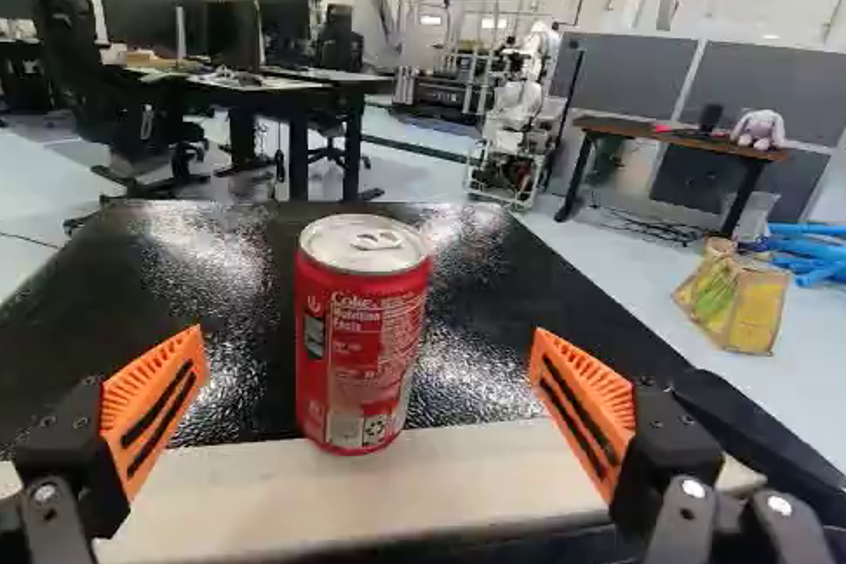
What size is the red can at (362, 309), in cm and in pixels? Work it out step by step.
True size ≈ 11.2 cm
Edge pixels: (362, 214), (362, 453)
Apparent size = 453 - 214 = 239 px
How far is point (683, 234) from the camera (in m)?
2.803
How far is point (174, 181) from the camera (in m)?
2.746
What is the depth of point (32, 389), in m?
0.231
